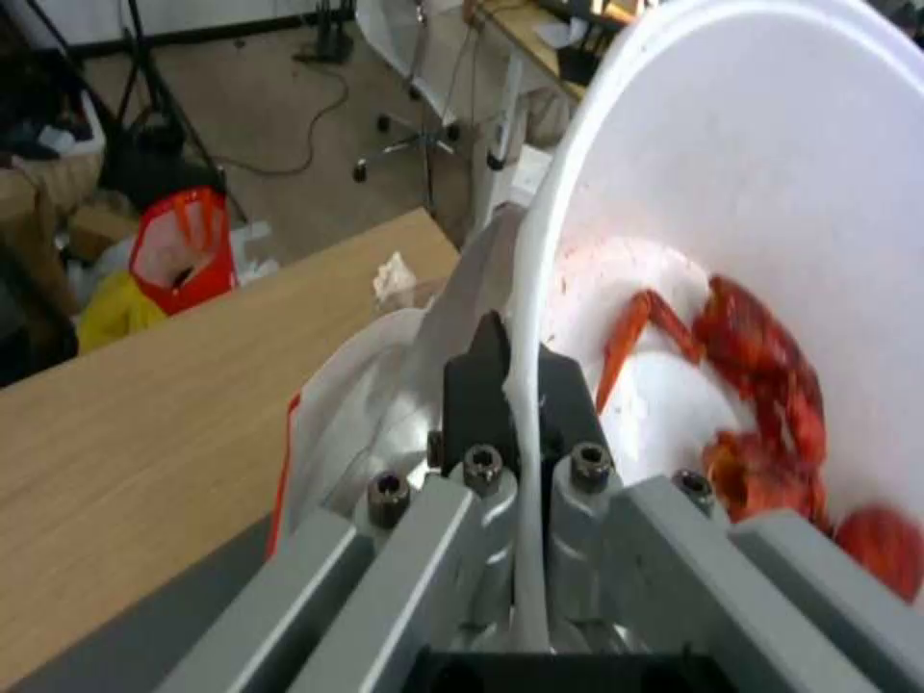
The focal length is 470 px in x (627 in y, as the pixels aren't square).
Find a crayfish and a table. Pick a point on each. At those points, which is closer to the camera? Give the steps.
Crayfish: pixel (761, 385), depth ~ 20.8 cm
Table: pixel (192, 385), depth ~ 57.0 cm
Comparison: 20.8 < 57.0
Closer to the camera: crayfish
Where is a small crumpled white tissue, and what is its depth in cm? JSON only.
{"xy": [390, 274], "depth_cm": 71.3}
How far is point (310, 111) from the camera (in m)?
2.406
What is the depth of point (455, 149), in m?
2.419
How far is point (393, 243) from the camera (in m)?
0.779
